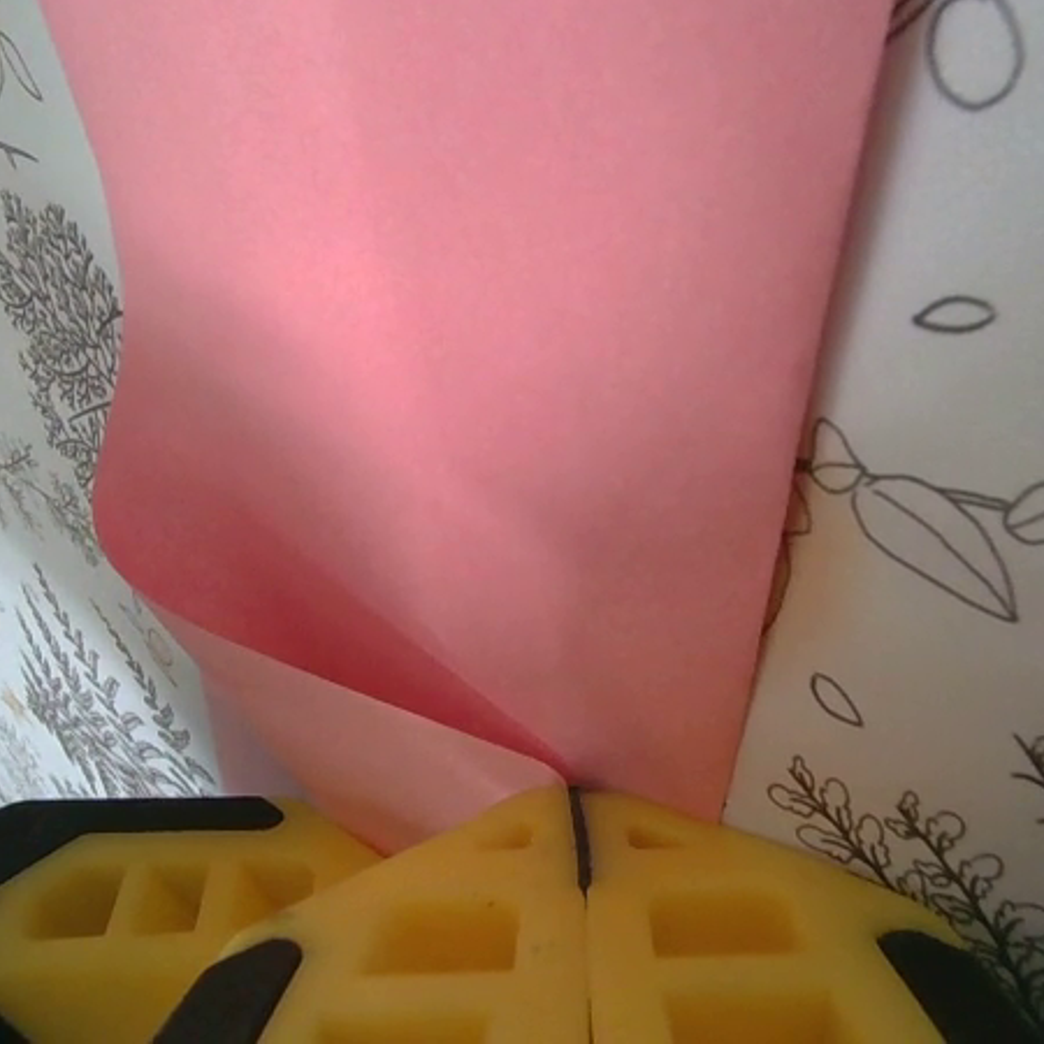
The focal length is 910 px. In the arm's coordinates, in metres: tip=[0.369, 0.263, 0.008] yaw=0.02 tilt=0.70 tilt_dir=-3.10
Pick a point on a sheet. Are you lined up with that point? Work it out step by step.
Sheet: pixel (481, 323)
Going straight down, the gripper lands at: (593, 827)
Gap right in the image ≈ -0.006 m
Gap up in the image ≈ 0.054 m
Image right, in the arm's axes = (cos(yaw), sin(yaw)) = (cos(0.02), sin(0.02)) = (1.000, 0.020)
Image up, in the arm's axes = (-sin(yaw), cos(yaw)) = (-0.020, 1.000)
Move = gap right * image right + gap up * image up = -0.006 * (1.000, 0.020) + 0.054 * (-0.020, 1.000) = (-0.007, 0.054) m
Target = tip + move = (0.369, 0.263) + (-0.007, 0.054) = (0.362, 0.317) m
Distance to move = sqrt((-0.007)^2 + 0.054^2) = 0.054 m
Lined up (within 0.02 m)? 0.054 >= 0.02, so no
